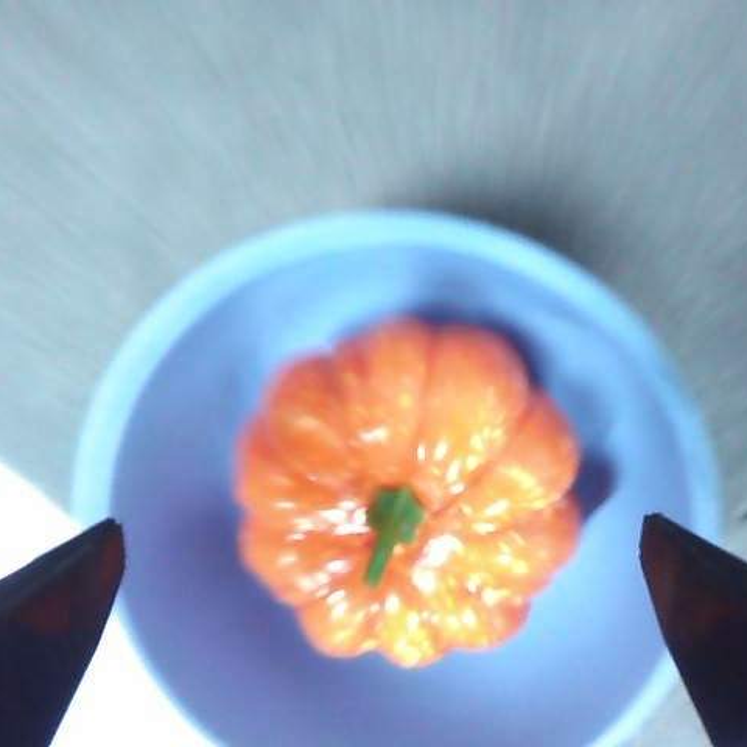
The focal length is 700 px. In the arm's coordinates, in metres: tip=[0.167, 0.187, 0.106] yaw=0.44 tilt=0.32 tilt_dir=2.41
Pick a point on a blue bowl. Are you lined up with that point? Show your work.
Blue bowl: pixel (584, 673)
Spot straight below the gripper: (400, 501)
Gap right in the image ≈ 0.044 m
Gap up in the image ≈ -0.048 m
Image right, in the arm's axes = (cos(yaw), sin(yaw)) = (cos(0.44), sin(0.44)) = (0.905, 0.426)
Image up, in the arm's axes = (-sin(yaw), cos(yaw)) = (-0.426, 0.905)
Move = gap right × image right + gap up × image up = 0.044 × (0.905, 0.426) + (-0.048) × (-0.426, 0.905) = (0.060, -0.025) m
Target = tip + move = (0.167, 0.187) + (0.060, -0.025) = (0.227, 0.162) m
Distance to move = √(0.060² + (-0.025)²) = 0.065 m
Lined up (within 0.02 m)? 0.065 ≥ 0.02, so no
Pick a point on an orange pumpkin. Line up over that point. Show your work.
Orange pumpkin: pixel (408, 467)
Spot straight below the gripper: (400, 501)
Gap right in the image ≈ 0.002 m
Gap up in the image ≈ 0.007 m
Image right, in the arm's axes = (cos(yaw), sin(yaw)) = (cos(0.44), sin(0.44)) = (0.905, 0.426)
Image up, in the arm's axes = (-sin(yaw), cos(yaw)) = (-0.426, 0.905)
Move = gap right × image right + gap up × image up = 0.002 × (0.905, 0.426) + 0.007 × (-0.426, 0.905) = (-0.001, 0.007) m
Target = tip + move = (0.167, 0.187) + (-0.001, 0.007) = (0.166, 0.194) m
Distance to move = √((-0.001)² + 0.007²) = 0.007 m
Lined up before the move (within 0.02 m)? 0.007 < 0.02, so yes
